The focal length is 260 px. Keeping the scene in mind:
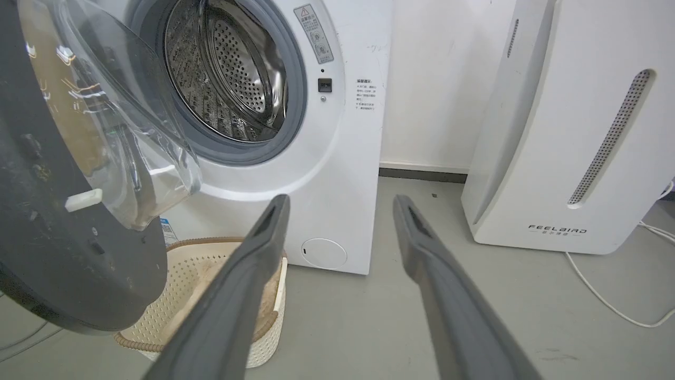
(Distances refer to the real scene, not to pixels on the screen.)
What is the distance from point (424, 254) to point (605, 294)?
0.864 metres

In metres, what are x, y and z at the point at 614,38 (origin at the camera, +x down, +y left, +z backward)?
(-0.249, -0.468, -0.409)

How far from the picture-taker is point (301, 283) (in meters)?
0.672

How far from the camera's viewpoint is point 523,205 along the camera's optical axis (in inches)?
25.30

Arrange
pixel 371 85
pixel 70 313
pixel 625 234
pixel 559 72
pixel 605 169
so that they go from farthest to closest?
pixel 625 234
pixel 605 169
pixel 559 72
pixel 371 85
pixel 70 313

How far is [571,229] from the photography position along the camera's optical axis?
65.5 cm

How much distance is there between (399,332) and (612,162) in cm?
58.3

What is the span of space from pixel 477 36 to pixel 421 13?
175 mm

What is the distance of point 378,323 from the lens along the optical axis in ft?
1.916

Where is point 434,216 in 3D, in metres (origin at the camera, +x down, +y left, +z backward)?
(0.099, -0.330, -0.873)

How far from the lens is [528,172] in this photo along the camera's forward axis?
23.01 inches

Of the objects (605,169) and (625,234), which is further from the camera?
(625,234)

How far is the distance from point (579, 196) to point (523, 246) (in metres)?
0.202

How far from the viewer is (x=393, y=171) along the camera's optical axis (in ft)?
3.410

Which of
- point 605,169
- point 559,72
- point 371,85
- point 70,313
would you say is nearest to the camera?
point 70,313

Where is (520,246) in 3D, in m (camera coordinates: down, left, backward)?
(0.171, -0.525, -0.730)

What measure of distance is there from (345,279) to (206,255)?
0.348 m

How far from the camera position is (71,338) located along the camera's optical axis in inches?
22.06

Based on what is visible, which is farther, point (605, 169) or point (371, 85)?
point (605, 169)

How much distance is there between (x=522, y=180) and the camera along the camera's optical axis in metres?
0.599

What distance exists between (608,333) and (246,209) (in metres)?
0.855

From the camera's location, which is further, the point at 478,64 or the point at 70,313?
the point at 478,64

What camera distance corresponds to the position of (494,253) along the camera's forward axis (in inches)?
29.12
